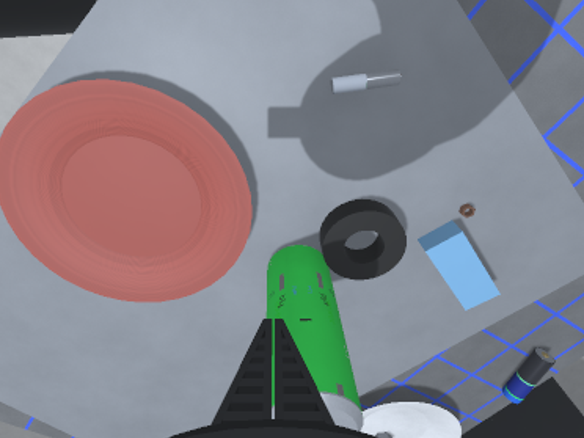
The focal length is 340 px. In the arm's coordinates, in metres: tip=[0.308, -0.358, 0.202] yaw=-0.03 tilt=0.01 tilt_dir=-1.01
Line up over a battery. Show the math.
Battery: at (365, 80)
Where the gripper would land: (272, 172)
Offset right in the picture: about 0.060 m
Offset up in the picture: about 0.070 m
Picture right, in the arm's axes = (cos(yaw), sin(yaw)) = (cos(-0.03), sin(-0.03)) = (1.000, -0.030)
Picture up, in the arm's axes = (-sin(yaw), cos(yaw)) = (0.030, 1.000)
Move = offset right * picture right + offset up * picture up = 0.060 * (1.000, -0.030) + 0.070 * (0.030, 1.000) = (0.062, 0.068) m
Target = tip + move = (0.308, -0.358) + (0.062, 0.068) = (0.370, -0.290) m
Length of the move = sqrt(0.062^2 + 0.068^2) = 0.092 m
Already lined up (within 0.02 m)? 0.092 >= 0.02, so no
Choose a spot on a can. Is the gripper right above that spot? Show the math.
Can: at (313, 328)
Where the gripper would land: (272, 172)
Offset right in the picture: about 0.025 m
Offset up in the picture: about -0.064 m
Picture right, in the arm's axes = (cos(yaw), sin(yaw)) = (cos(-0.03), sin(-0.03)) = (1.000, -0.030)
Picture up, in the arm's axes = (-sin(yaw), cos(yaw)) = (0.030, 1.000)
Move = offset right * picture right + offset up * picture up = 0.025 * (1.000, -0.030) + (-0.064) * (0.030, 1.000) = (0.023, -0.065) m
Target = tip + move = (0.308, -0.358) + (0.023, -0.065) = (0.331, -0.423) m
Length of the move = sqrt(0.023^2 + (-0.065)^2) = 0.069 m
Lined up (within 0.02 m)? 0.069 >= 0.02, so no
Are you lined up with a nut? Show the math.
Nut: at (470, 212)
Where the gripper would land: (272, 172)
Offset right in the picture: about 0.159 m
Offset up in the picture: about -0.034 m
Picture right, in the arm's axes = (cos(yaw), sin(yaw)) = (cos(-0.03), sin(-0.03)) = (1.000, -0.030)
Picture up, in the arm's axes = (-sin(yaw), cos(yaw)) = (0.030, 1.000)
Move = offset right * picture right + offset up * picture up = 0.159 * (1.000, -0.030) + (-0.034) * (0.030, 1.000) = (0.158, -0.039) m
Target = tip + move = (0.308, -0.358) + (0.158, -0.039) = (0.466, -0.397) m
Length of the move = sqrt(0.158^2 + (-0.039)^2) = 0.163 m
Lined up (within 0.02 m)? 0.163 >= 0.02, so no
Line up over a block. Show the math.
Block: at (459, 264)
Where the gripper would land: (272, 172)
Offset right in the picture: about 0.153 m
Offset up in the picture: about -0.075 m
Picture right, in the arm's axes = (cos(yaw), sin(yaw)) = (cos(-0.03), sin(-0.03)) = (1.000, -0.030)
Picture up, in the arm's axes = (-sin(yaw), cos(yaw)) = (0.030, 1.000)
Move = offset right * picture right + offset up * picture up = 0.153 * (1.000, -0.030) + (-0.075) * (0.030, 1.000) = (0.151, -0.080) m
Target = tip + move = (0.308, -0.358) + (0.151, -0.080) = (0.459, -0.438) m
Length of the move = sqrt(0.151^2 + (-0.080)^2) = 0.171 m
Already lined up (within 0.02 m)? 0.171 >= 0.02, so no
